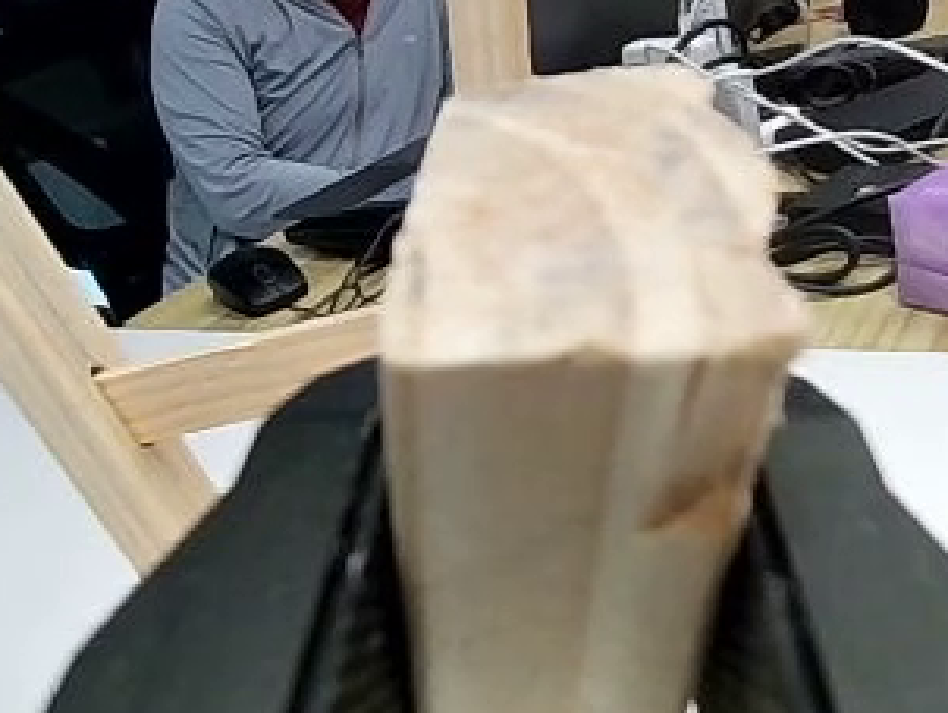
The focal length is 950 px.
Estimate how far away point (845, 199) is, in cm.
54.3
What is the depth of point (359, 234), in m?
0.764
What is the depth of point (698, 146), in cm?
7.9
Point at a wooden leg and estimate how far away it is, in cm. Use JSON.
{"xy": [594, 328], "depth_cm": 6.0}
